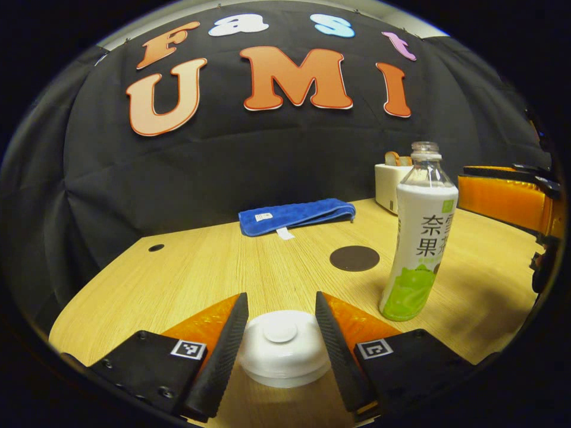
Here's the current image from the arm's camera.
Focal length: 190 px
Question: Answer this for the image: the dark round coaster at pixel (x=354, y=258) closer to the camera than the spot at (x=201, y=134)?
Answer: yes

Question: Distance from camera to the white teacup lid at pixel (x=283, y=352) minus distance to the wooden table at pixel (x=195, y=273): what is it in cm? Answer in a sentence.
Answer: I'd say -23.4 centimetres.

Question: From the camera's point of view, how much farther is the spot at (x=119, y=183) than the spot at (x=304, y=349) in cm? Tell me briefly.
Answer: About 35.5 centimetres further away.

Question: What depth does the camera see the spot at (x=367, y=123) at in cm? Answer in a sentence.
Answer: It's 51.2 centimetres away.

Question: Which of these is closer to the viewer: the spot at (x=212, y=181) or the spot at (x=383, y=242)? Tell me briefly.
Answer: Looks like the spot at (x=383, y=242).

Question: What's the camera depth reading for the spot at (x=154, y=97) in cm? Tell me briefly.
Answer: 39.4 centimetres, roughly.

